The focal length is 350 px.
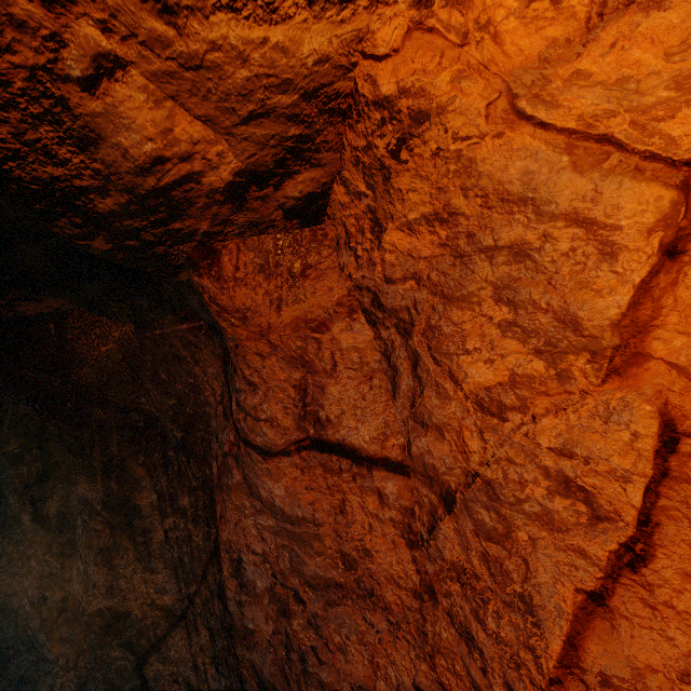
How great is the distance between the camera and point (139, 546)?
266 centimetres

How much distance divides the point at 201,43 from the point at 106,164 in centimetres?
54

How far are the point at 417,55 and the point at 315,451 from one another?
161 cm

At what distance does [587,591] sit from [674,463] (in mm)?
437

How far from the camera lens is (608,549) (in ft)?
3.28

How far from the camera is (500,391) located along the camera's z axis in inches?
47.6

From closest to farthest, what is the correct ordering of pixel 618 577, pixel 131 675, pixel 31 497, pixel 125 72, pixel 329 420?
pixel 618 577 → pixel 125 72 → pixel 329 420 → pixel 131 675 → pixel 31 497

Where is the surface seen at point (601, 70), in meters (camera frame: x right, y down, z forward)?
(0.86, -0.92, 1.15)

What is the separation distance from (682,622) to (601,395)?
596mm

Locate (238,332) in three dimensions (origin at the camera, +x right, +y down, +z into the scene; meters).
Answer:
(-0.57, -0.07, 1.82)

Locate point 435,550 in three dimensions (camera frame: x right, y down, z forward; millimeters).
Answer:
(344, 781, 1318)

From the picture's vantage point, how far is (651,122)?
1032 millimetres

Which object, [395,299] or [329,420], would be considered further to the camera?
[329,420]

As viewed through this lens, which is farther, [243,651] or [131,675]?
[131,675]

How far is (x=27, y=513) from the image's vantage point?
3135 millimetres

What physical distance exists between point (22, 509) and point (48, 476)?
0.36m

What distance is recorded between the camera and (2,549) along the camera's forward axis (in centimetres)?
436

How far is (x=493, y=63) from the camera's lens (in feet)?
3.79

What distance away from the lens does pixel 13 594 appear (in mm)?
4238

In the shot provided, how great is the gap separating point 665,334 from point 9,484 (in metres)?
6.14

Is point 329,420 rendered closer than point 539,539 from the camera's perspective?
No

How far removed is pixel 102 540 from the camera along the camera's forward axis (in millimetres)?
2721

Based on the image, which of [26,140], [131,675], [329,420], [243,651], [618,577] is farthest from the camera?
[131,675]
